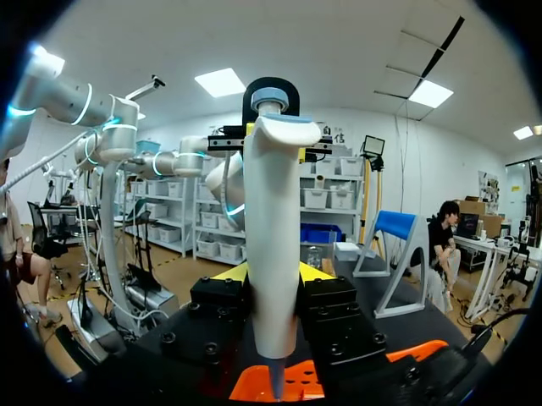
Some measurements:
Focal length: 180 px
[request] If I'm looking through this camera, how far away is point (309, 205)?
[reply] 7.0 ft
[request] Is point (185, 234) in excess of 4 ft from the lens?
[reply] yes
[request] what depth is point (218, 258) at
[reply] 8.0 ft
